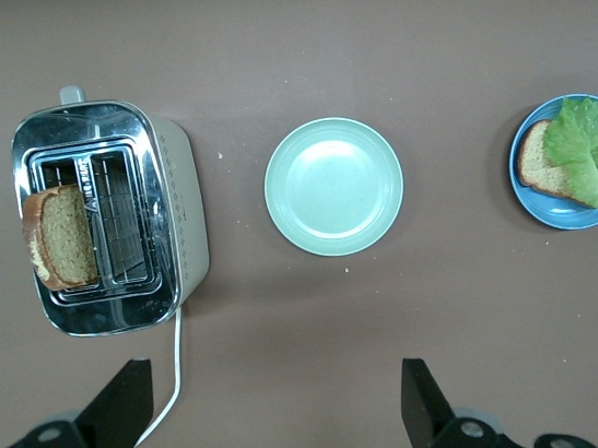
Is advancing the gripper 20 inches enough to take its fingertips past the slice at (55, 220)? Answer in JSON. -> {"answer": true}
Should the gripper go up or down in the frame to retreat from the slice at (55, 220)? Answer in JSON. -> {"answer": "down"}
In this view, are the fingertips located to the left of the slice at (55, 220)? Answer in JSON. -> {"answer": false}
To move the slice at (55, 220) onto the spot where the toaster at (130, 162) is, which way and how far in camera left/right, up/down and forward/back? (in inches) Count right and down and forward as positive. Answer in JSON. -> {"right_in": 2.7, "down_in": -2.3, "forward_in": 0.7}
